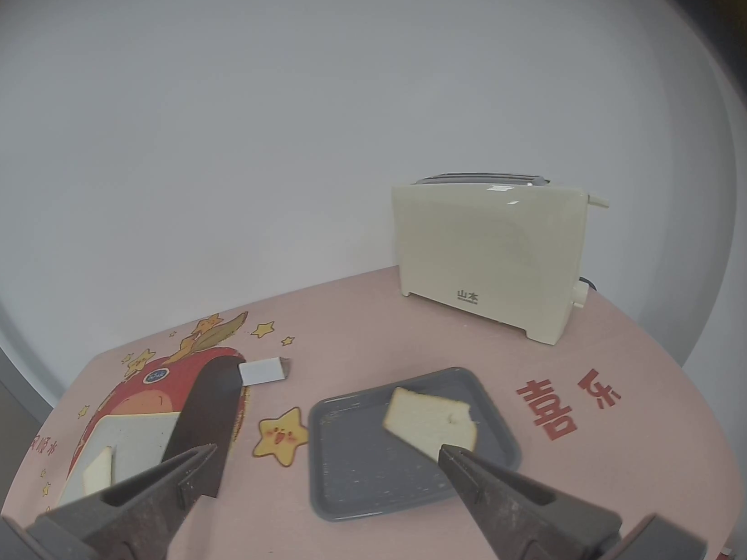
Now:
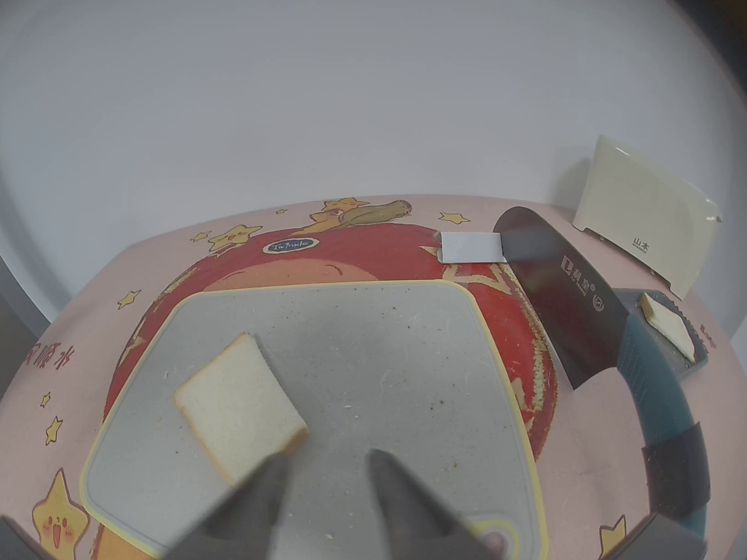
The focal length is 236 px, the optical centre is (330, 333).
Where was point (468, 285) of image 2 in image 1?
hidden
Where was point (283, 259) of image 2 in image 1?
[147, 389]
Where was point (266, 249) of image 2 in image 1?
[145, 379]
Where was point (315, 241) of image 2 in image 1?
[168, 371]
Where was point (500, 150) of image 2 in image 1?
[323, 238]
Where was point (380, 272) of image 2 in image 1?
[176, 403]
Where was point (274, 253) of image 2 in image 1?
[146, 383]
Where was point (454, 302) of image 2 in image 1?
hidden
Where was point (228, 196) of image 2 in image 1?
[143, 322]
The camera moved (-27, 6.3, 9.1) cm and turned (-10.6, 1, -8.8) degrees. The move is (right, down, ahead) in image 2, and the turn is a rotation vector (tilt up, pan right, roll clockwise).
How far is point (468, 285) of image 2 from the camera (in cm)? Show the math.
Same point in image 1: hidden, so can't triangulate
Estimated depth: about 17.1 cm
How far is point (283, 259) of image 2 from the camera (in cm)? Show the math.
Same point in image 1: (147, 389)
Lens distortion: too large to triangulate
Estimated depth: about 23.9 cm
